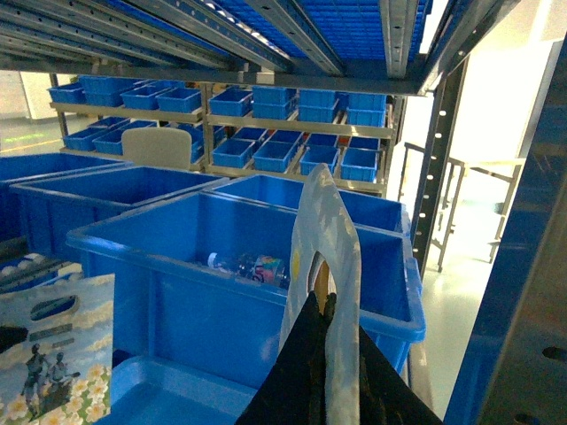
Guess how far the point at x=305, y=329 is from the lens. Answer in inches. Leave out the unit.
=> 3.0
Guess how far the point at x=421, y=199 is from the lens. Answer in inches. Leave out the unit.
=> 32.3
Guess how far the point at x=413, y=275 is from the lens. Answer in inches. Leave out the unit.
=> 20.3
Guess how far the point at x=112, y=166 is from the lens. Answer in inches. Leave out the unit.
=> 45.0
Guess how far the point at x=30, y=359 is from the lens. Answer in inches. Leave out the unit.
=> 12.7
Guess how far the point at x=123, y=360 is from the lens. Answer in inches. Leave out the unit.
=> 20.6
